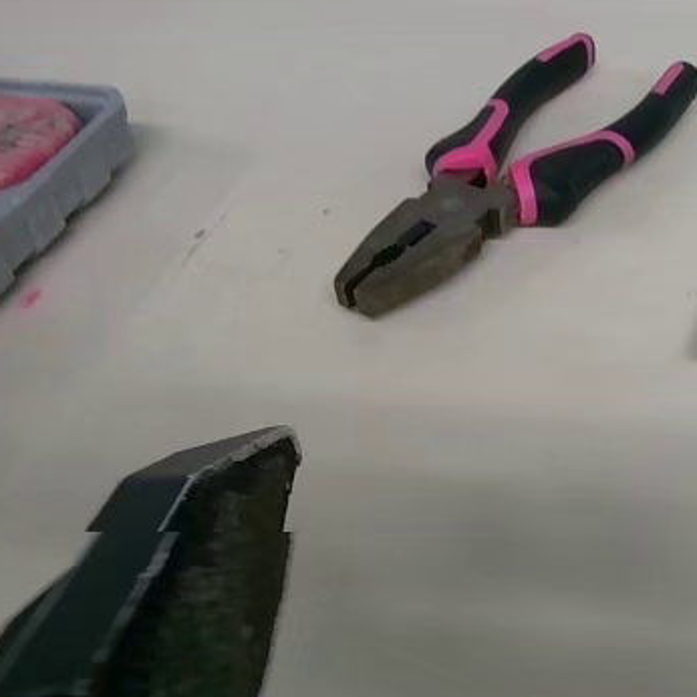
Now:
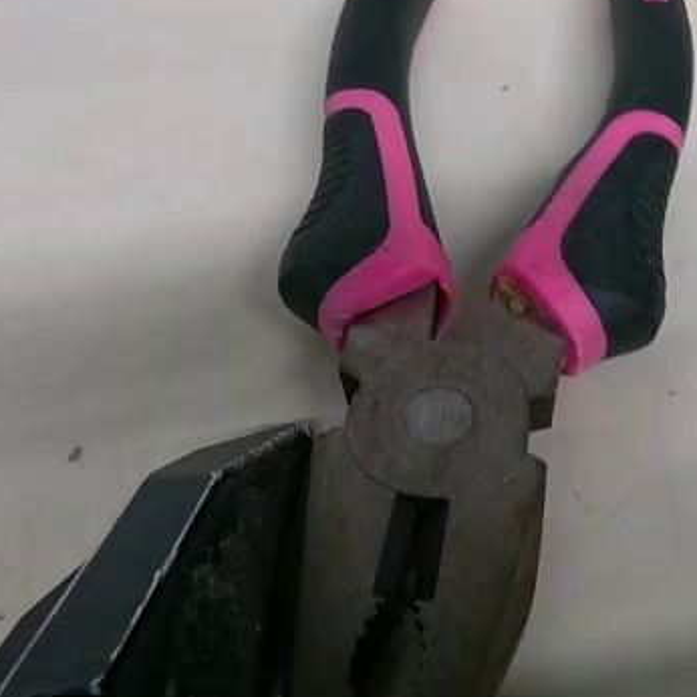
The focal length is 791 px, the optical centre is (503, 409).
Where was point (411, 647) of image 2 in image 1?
[422, 267]
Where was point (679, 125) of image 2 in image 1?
[627, 137]
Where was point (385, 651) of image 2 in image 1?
[413, 269]
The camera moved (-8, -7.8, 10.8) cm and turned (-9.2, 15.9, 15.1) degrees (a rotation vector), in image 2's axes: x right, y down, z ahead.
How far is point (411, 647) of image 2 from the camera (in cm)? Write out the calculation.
In image 1: (422, 267)
Lens distortion: small
Without the rotation = (422, 267) rotated by (9.2, -15.9, -15.1) degrees = (123, 175)
Shift in y = 175 − 647 = -472 px
Pixels from centre = 175 − 409 = -234 px
Depth = (focal length × move down − pixels from centre × move ahead) ÷ shift = (791 × (-7.8) − (-234) × 10.8) ÷ (-472) = (-6169.8 − (-2527.2)) ÷ (-472) = -3642.6 ÷ (-472) = 7.7 cm
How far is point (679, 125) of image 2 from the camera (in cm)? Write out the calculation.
In image 1: (627, 137)
Lens distortion: small
Without the rotation = (627, 137) rotated by (9.2, -15.9, -15.1) degrees = (310, -12)
Shift in x = 310 − 679 = -369 px
Pixels from centre = 310 − 503 = -193 px
Depth = (focal length × move right − pixels from centre × move ahead) ÷ shift = (791 × (-8) − (-193) × 10.8) ÷ (-369) = (-6328 − (-2084.4)) ÷ (-369) = -4243.6 ÷ (-369) = 11.5 cm
